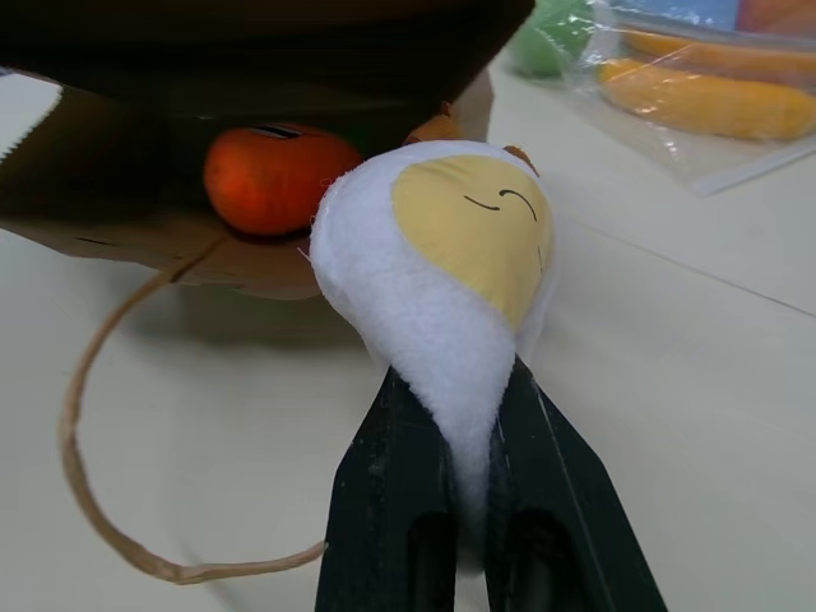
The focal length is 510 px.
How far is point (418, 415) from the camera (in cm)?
6.6
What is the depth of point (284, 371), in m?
0.20
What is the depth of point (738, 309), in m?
0.23
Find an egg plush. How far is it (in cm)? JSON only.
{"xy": [268, 172], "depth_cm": 20.4}
